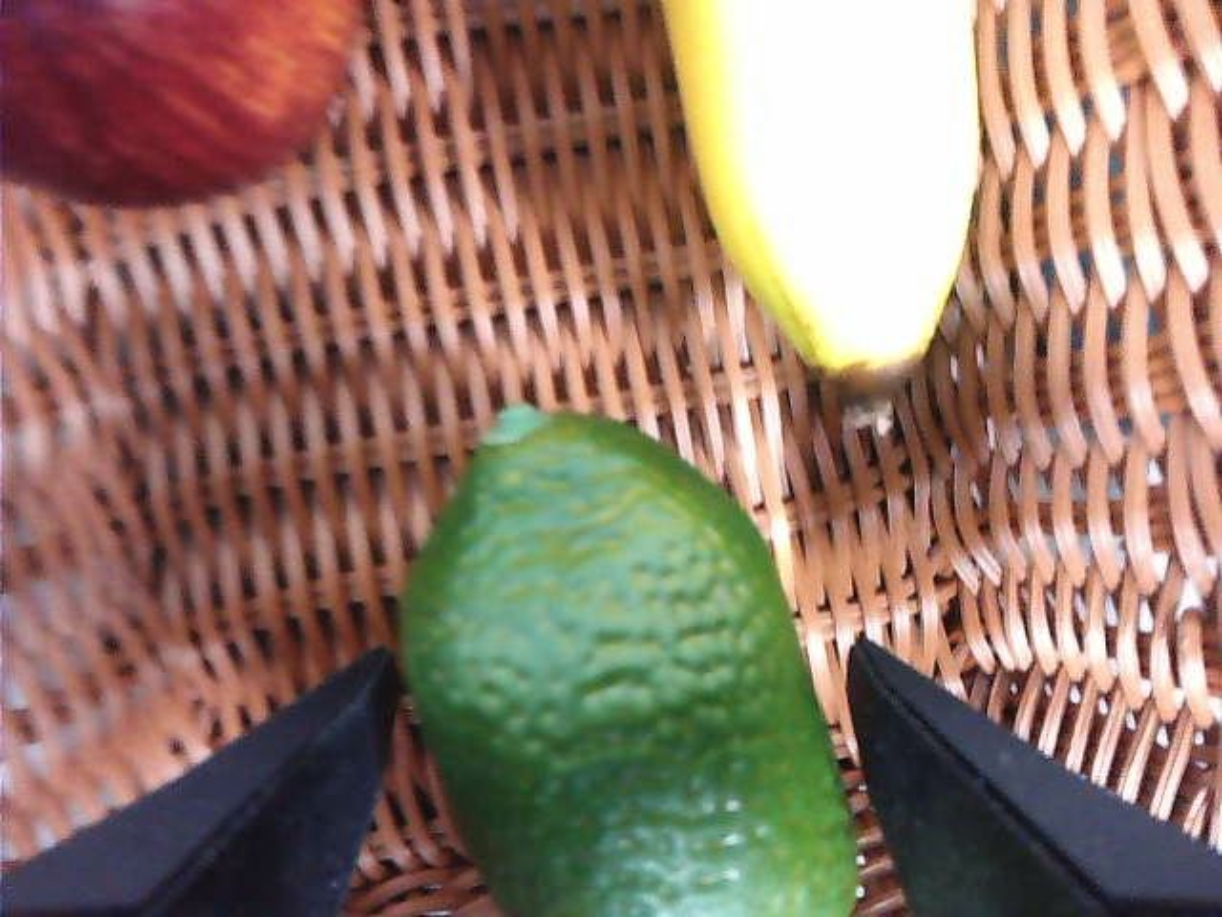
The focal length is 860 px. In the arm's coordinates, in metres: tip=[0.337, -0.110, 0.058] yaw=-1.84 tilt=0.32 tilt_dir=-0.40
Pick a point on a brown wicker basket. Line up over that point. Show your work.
Brown wicker basket: at (256, 377)
Where the gripper would land: (632, 668)
Offset right in the image ≈ -0.062 m
Offset up in the image ≈ 0.043 m
Image right, in the arm's axes = (cos(yaw), sin(yaw)) = (cos(-1.84), sin(-1.84)) = (-0.266, -0.964)
Image up, in the arm's axes = (-sin(yaw), cos(yaw)) = (0.964, -0.266)
Move = offset right · image right + offset up · image up = -0.062 · (-0.266, -0.964) + 0.043 · (0.964, -0.266) = (0.058, 0.048) m
Goal = tip + move = (0.337, -0.110) + (0.058, 0.048) = (0.395, -0.062) m
Length of the move = √(0.058² + 0.048²) = 0.075 m
Lined up already (within 0.02 m)? 0.075 ≥ 0.02, so no
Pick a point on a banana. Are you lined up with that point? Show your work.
Banana: at (829, 109)
Where the gripper would land: (632, 668)
Offset right in the image ≈ 0.024 m
Offset up in the image ≈ 0.074 m
Image right, in the arm's axes = (cos(yaw), sin(yaw)) = (cos(-1.84), sin(-1.84)) = (-0.266, -0.964)
Image up, in the arm's axes = (-sin(yaw), cos(yaw)) = (0.964, -0.266)
Move = offset right · image right + offset up · image up = 0.024 · (-0.266, -0.964) + 0.074 · (0.964, -0.266) = (0.065, -0.043) m
Goal = tip + move = (0.337, -0.110) + (0.065, -0.043) = (0.402, -0.153) m
Length of the move = √(0.065² + (-0.043)²) = 0.078 m
Lined up (within 0.02 m)? 0.078 ≥ 0.02, so no
